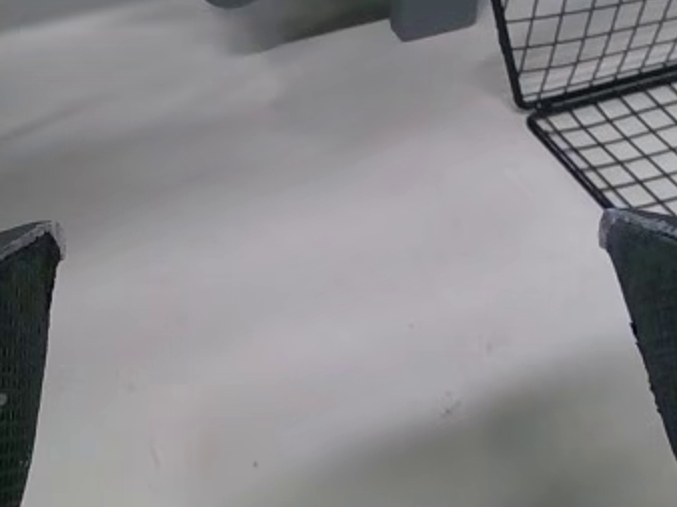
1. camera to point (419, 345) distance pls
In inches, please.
About 9.8 in.
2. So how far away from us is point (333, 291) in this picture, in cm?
About 26.5 cm.
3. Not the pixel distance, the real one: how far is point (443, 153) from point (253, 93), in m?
About 0.094 m.
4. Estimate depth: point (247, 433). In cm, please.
About 22.8 cm.
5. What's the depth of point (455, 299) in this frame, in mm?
About 261 mm.
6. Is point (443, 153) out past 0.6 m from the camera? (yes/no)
No.
